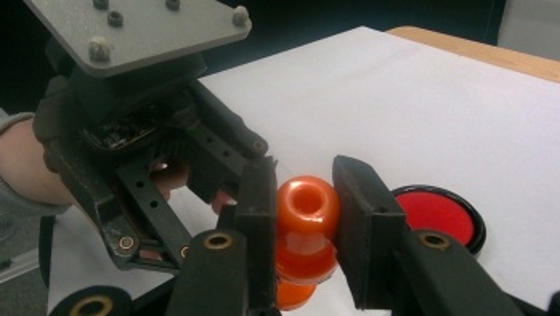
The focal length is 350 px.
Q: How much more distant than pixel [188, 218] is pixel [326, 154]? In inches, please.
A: 1.8 inches
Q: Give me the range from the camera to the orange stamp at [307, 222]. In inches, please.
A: 3.2 inches
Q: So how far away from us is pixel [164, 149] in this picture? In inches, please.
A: 6.3 inches
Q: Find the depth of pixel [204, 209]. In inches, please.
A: 11.2 inches
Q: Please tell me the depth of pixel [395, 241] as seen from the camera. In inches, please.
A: 2.8 inches
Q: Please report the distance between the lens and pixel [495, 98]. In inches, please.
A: 14.2 inches
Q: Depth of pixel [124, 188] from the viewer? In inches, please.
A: 5.4 inches
